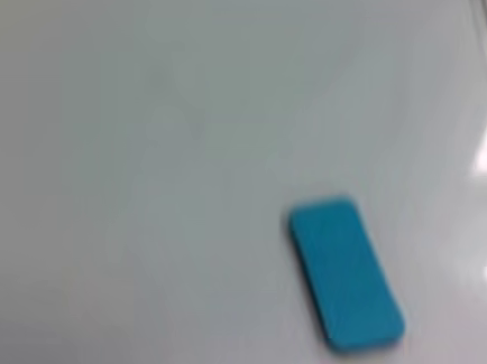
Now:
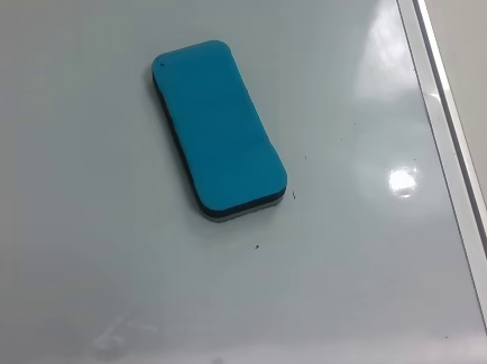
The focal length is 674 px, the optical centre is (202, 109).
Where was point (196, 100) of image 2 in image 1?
[328, 256]
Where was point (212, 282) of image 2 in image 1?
out of view
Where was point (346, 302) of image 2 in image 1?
out of view
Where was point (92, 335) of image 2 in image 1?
out of view
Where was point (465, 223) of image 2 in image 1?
out of view
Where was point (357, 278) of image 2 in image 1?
out of view
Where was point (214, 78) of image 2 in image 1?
[344, 237]
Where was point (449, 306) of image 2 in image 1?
out of view
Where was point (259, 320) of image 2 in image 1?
out of view
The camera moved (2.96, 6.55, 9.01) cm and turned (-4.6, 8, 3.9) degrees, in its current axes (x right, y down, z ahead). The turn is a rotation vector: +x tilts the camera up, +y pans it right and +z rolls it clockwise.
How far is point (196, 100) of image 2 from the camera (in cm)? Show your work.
Match in image 1: (328, 256)
Lens distortion: small
With the camera's turn undone = (328, 256) rotated by (4.6, -8, -3.9) degrees = (239, 193)
Disparity in y = 193 - 100 = 93 px
Pixels from centre = 193 - 109 = 84 px
Depth = (focal length * move down - pixels from centre * move ahead) / disparity = (674 * 6.55 - 84 * 9.01) / 93 = (4414.7 - 756.84) / 93 = 3657.86 / 93 = 39.3 cm
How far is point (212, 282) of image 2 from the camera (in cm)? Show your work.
Match in image 1: out of view, so can't triangulate
Depth by eye: about 35.2 cm
